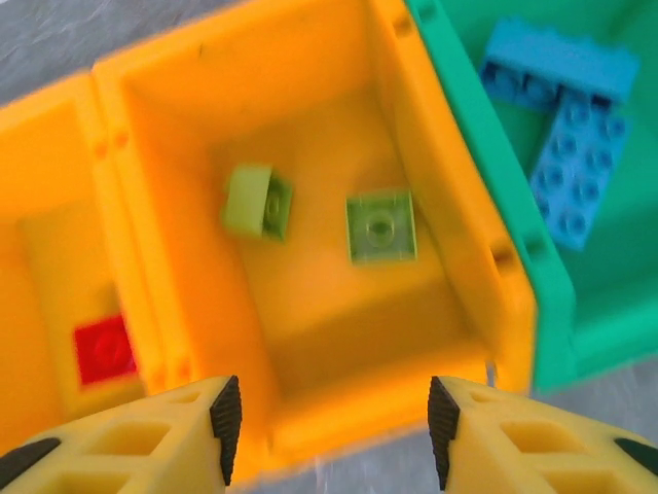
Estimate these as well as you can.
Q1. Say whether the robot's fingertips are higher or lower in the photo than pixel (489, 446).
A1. higher

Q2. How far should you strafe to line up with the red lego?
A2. left by 0.11 m

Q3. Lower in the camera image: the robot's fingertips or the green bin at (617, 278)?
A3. the robot's fingertips

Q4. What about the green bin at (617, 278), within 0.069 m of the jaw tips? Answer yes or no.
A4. no

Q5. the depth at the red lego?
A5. 0.20 m

